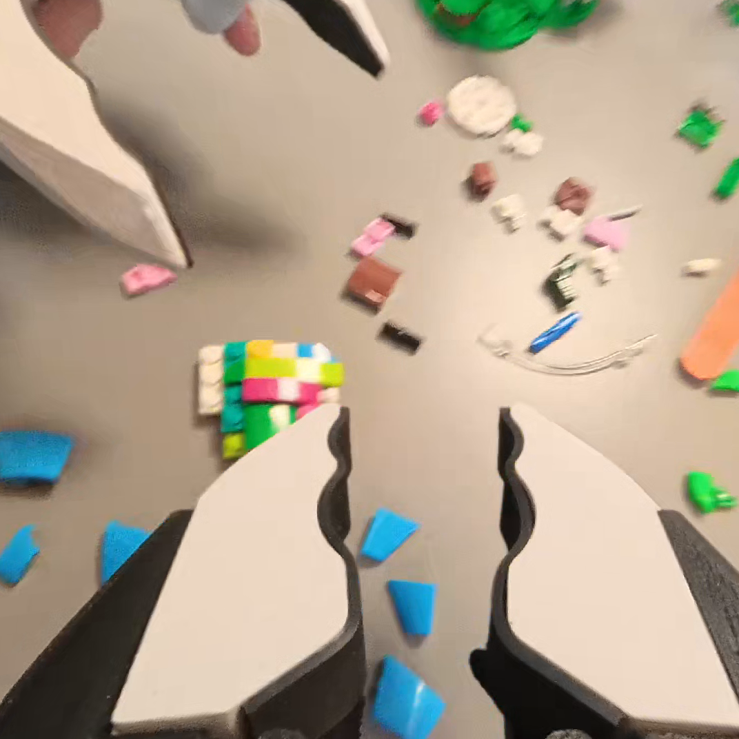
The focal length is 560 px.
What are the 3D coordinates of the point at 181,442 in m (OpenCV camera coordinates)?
(-0.063, 0.027, 0.198)

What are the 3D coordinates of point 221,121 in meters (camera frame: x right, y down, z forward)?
(-0.059, -0.099, 0.255)

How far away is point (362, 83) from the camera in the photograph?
10.54 inches

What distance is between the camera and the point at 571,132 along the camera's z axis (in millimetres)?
263

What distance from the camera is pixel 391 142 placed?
255 millimetres

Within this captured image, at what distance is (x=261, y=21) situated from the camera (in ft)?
0.914

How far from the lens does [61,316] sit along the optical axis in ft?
0.710

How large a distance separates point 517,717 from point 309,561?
37mm

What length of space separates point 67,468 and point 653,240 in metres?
0.246

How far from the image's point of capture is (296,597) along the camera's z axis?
76 millimetres

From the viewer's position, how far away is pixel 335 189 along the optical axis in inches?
9.62

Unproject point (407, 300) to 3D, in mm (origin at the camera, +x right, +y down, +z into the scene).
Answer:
(16, -25, 224)

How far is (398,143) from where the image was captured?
0.256 metres

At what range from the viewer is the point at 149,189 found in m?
0.148
